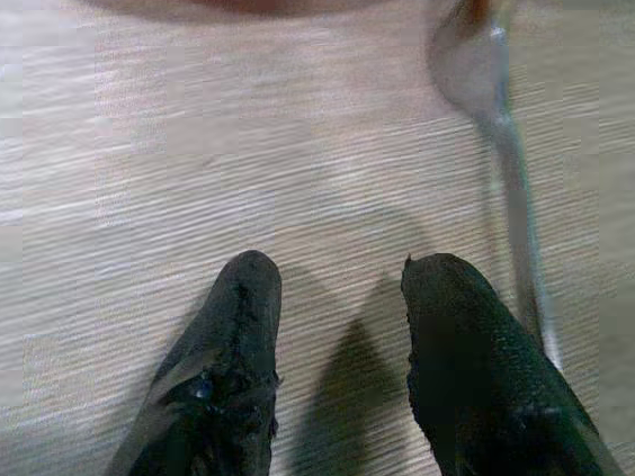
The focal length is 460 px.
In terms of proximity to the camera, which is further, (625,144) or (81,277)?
(625,144)

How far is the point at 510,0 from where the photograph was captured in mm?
151

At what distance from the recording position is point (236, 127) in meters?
0.122

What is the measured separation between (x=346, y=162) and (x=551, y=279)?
61mm

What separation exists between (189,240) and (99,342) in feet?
0.098

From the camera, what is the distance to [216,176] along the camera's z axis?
11.6 cm

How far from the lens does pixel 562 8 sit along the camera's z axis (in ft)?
0.504

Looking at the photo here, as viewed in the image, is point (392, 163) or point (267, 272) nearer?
point (267, 272)

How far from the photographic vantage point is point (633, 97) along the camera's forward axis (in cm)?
14.5

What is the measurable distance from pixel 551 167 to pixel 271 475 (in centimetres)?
11.0

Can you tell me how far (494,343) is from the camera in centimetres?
6.8

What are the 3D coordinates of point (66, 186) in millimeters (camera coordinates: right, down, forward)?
(-61, -13, 110)

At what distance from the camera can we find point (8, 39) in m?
0.122

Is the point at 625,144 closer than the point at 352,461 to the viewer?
No

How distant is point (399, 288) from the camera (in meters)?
0.113

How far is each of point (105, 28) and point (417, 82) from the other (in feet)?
0.296

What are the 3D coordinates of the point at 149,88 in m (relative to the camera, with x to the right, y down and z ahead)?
(-0.046, -0.040, 0.122)

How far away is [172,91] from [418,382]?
9.6 cm

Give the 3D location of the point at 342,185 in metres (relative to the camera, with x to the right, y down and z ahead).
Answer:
(0.007, -0.014, 0.120)

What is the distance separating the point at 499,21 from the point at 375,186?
0.076 m

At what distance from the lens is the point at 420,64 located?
137 mm
